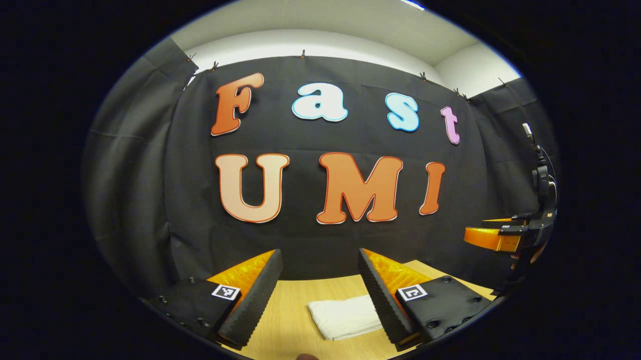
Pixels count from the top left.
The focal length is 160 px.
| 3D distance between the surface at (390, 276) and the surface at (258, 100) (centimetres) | 78.6 |
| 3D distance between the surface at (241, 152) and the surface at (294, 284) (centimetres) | 75.9 |
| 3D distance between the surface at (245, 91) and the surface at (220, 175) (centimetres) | 47.3 |
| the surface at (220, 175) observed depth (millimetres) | 590 |
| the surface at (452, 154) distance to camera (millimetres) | 712 |
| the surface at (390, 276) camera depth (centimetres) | 8.3 |
